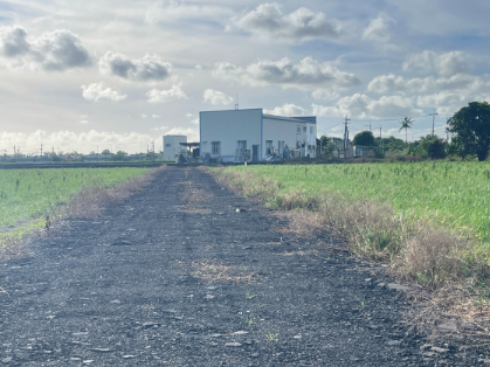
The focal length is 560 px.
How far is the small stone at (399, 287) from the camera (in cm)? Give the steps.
Edge pixels: (386, 285), (411, 290)
True span: about 28.9 cm
Apparent span = sqrt((411 - 386)^2 + (290 - 285)^2) = 25 px
Distance = focal length * true span / apparent span = 560 * 28.9 / 25 = 647.4 cm
